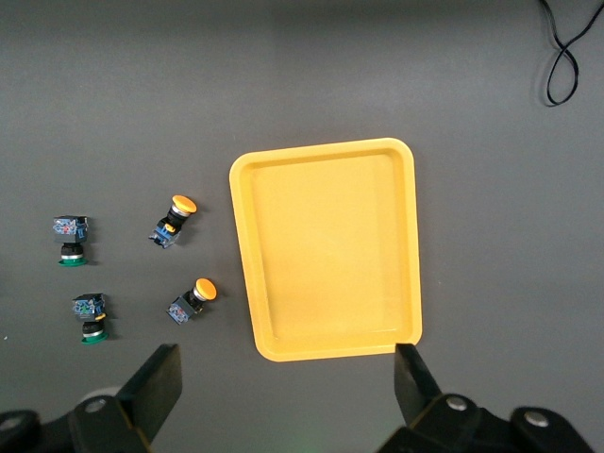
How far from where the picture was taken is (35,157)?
568 mm

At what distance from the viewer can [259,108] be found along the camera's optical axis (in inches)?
21.15

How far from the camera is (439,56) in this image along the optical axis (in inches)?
20.13

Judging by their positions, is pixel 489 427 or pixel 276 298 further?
pixel 276 298

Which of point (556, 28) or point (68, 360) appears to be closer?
point (556, 28)

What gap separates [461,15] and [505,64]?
3.65 inches

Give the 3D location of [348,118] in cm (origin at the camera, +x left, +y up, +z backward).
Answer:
(-6.5, 16.0, -53.4)

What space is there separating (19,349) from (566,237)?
0.94 m

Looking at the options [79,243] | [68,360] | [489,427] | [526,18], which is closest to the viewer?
[489,427]

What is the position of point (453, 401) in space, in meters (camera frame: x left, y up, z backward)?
(-0.044, -0.051, -0.106)

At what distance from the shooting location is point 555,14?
49.4 cm

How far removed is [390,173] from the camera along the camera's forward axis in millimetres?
547

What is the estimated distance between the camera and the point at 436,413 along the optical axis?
102 millimetres

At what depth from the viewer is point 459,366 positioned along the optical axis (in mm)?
611

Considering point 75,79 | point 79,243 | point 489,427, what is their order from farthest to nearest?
point 79,243, point 75,79, point 489,427

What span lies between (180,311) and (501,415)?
57.3 centimetres

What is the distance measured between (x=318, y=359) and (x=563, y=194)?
46.2 centimetres

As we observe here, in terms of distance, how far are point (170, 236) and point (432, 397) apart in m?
0.51

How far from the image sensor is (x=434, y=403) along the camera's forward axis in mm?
109

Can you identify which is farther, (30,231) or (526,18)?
(30,231)

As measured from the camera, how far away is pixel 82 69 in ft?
1.76

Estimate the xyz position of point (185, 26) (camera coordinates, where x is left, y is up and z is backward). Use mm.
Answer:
(170, 288, -518)

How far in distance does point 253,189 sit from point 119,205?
21.9 cm
